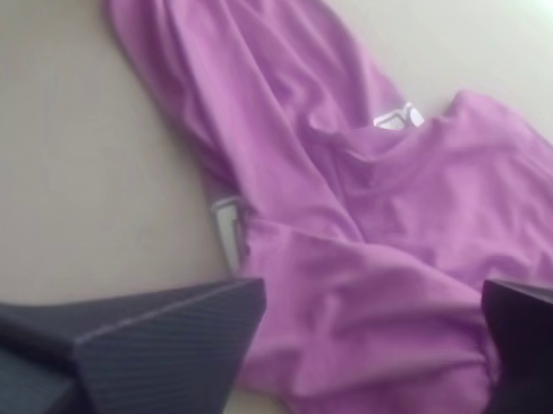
Depth-wise, the surface at x=76, y=91 exceeds the surface at x=358, y=123 by 6 centimeters.
Along the camera's viewing axis, the surface at x=158, y=41 is 29 centimeters out.
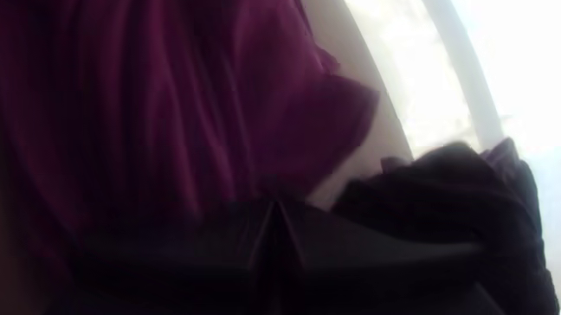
Depth-wise, the surface at x=284, y=29 exceeds the surface at x=146, y=8 by 4 centimeters.
Along the camera's viewing axis, the surface at x=245, y=24 is 11 centimeters out.
